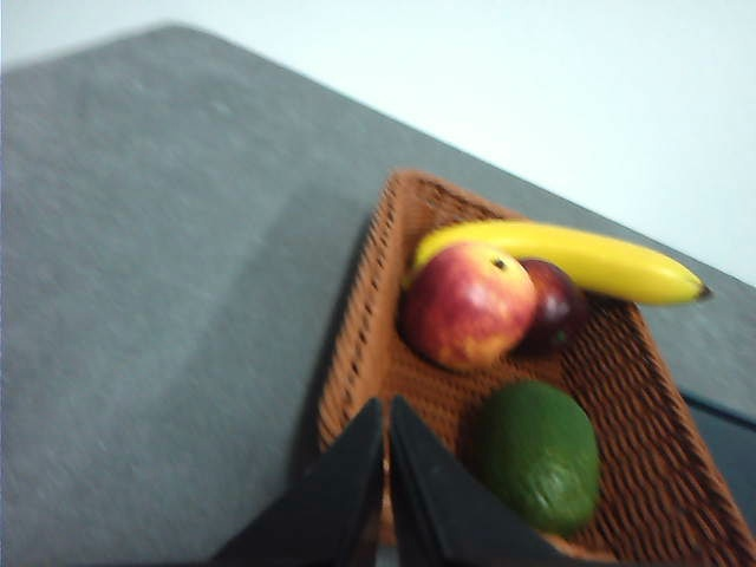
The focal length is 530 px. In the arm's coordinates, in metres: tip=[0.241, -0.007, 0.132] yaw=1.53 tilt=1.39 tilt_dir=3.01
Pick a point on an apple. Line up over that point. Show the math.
Apple: pixel (469, 305)
Where the gripper would land: below the picture
Error right in the picture ≈ 0.067 m
Error up in the picture ≈ 0.145 m
Picture right, in the arm's axes = (cos(yaw), sin(yaw)) = (cos(1.53), sin(1.53)) = (0.041, 0.999)
Picture up, in the arm's axes = (-sin(yaw), cos(yaw)) = (-0.999, 0.041)
Move = error right × picture right + error up × picture up = 0.067 × (0.041, 0.999) + 0.145 × (-0.999, 0.041) = (-0.142, 0.073) m
New position = tip + move = (0.241, -0.007) + (-0.142, 0.073) = (0.099, 0.066) m
Distance to move = √((-0.142)² + 0.073²) = 0.160 m
Lined up already (within 0.02 m)? 0.160 ≥ 0.02, so no
